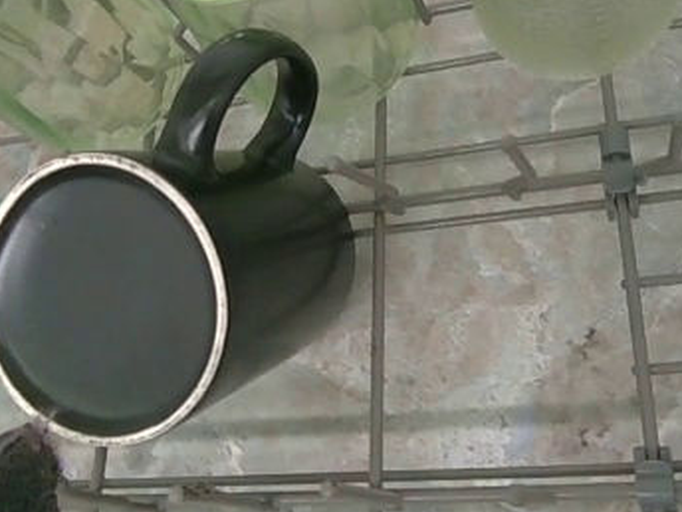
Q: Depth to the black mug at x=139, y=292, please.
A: 212 millimeters
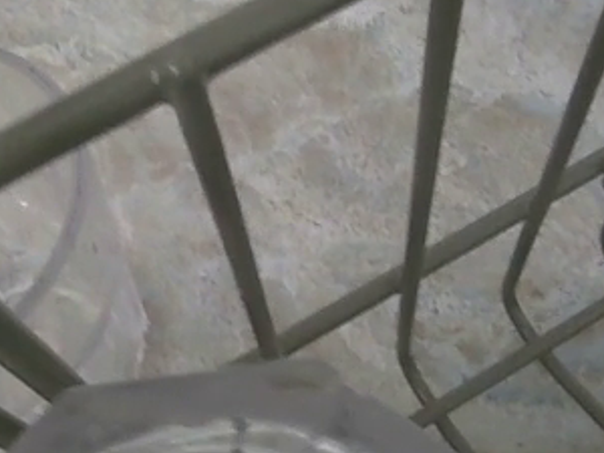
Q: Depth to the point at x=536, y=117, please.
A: 259 millimeters
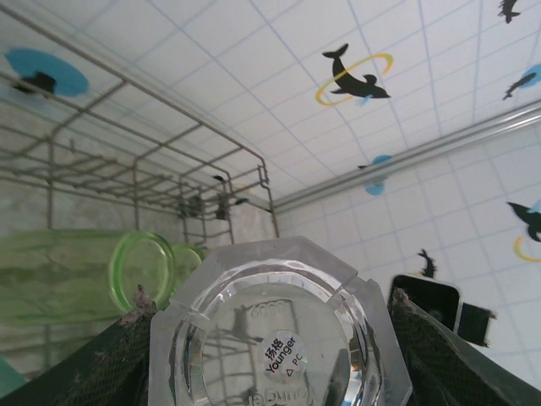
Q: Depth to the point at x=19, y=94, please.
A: 407 millimeters
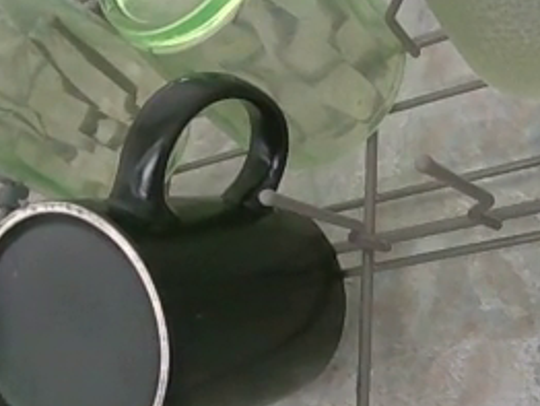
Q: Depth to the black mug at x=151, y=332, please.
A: 225 millimeters
